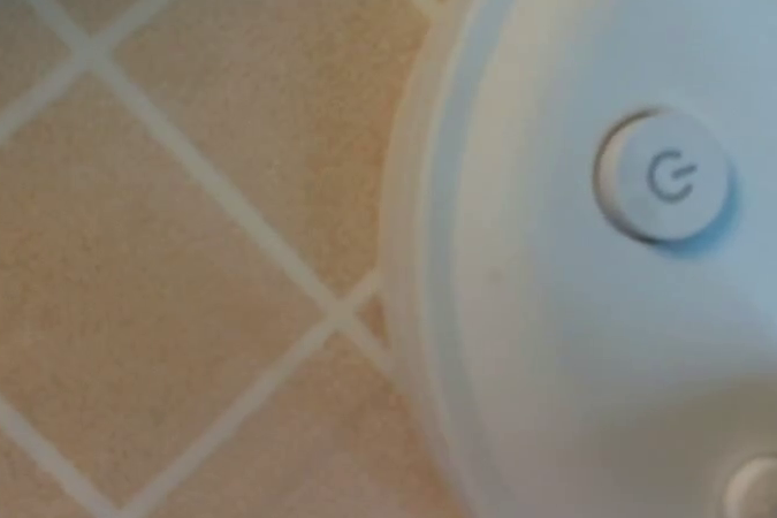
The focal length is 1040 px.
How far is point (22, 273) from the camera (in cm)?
13.2
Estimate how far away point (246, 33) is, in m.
0.139
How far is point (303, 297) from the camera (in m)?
0.141
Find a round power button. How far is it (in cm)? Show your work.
Position in the image: (661, 160)
Edges: (595, 176), (730, 176)
Span in pixels = 730 − 595 = 135 px
True span ≈ 1.6 cm
Distance = focal length × true span / span in pixels = 1040 × 1.6 / 135 = 12.3 cm
